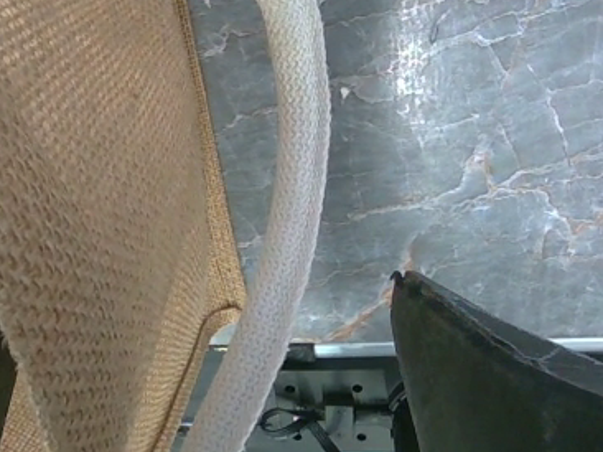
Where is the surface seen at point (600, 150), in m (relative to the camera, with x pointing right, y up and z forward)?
(0.139, 0.035, 0.323)

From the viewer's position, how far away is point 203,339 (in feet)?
1.129

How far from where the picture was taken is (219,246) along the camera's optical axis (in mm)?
352

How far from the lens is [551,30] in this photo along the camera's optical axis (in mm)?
297

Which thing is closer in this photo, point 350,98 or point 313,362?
point 350,98

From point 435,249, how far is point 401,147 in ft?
0.202

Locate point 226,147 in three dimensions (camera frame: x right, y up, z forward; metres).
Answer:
(-0.039, 0.040, 0.330)

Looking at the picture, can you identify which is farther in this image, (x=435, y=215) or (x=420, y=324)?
(x=435, y=215)

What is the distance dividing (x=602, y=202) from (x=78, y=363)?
11.94 inches

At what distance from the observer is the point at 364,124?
0.321 meters

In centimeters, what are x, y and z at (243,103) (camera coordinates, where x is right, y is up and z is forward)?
(-2.9, 6.1, 31.8)

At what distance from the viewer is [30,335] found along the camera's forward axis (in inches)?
3.13

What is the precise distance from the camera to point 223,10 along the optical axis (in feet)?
0.977

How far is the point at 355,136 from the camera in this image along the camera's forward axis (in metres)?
0.324

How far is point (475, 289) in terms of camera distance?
363 mm

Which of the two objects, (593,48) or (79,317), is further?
(593,48)

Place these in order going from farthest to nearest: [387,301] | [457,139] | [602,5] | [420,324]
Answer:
[387,301] > [457,139] > [602,5] > [420,324]

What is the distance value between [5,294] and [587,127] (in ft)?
0.983

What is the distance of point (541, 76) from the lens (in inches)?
12.09

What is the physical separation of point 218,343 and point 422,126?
6.95 inches

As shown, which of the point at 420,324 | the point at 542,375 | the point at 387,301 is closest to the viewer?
the point at 542,375

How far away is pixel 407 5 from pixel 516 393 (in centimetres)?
23.5

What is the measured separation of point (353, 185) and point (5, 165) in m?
0.265
